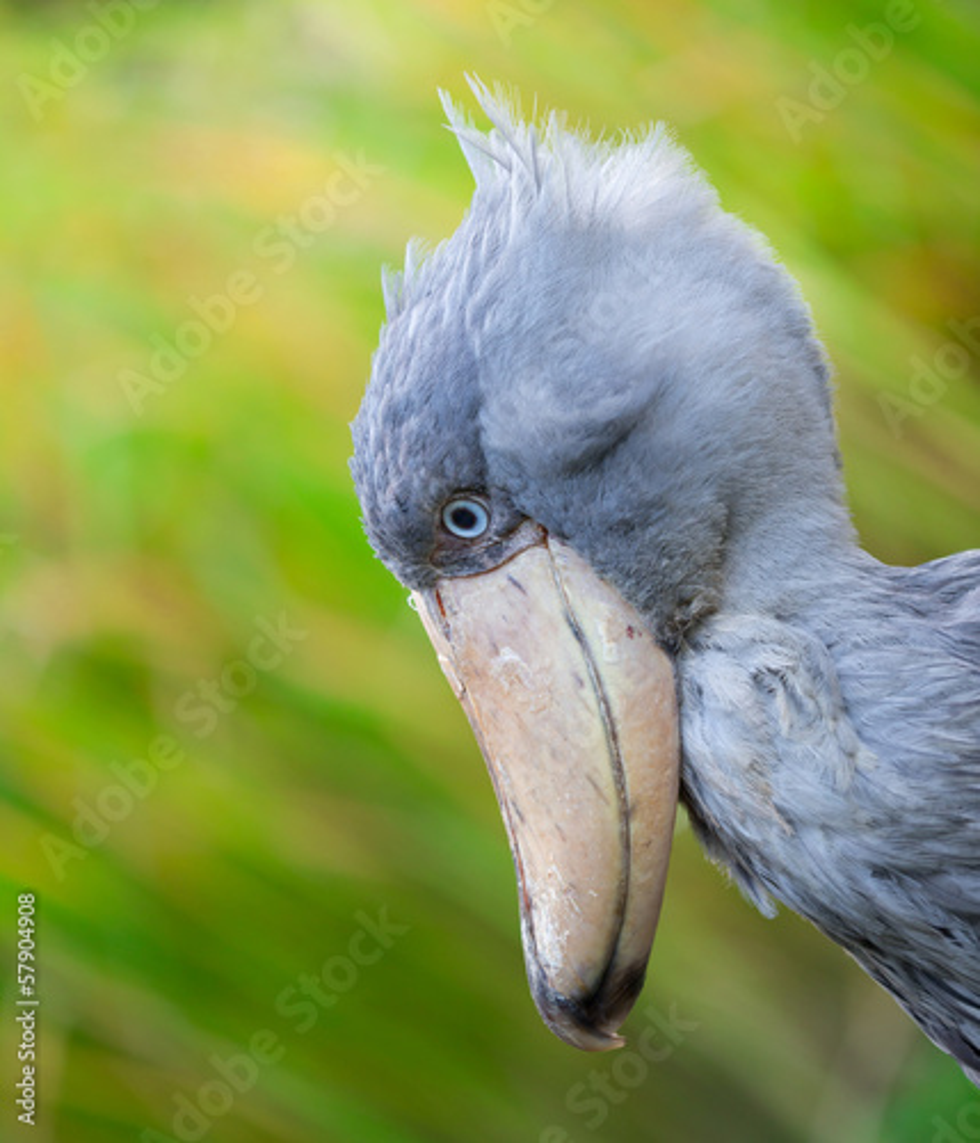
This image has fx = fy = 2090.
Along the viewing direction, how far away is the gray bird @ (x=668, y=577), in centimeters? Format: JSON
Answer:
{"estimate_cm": 83}
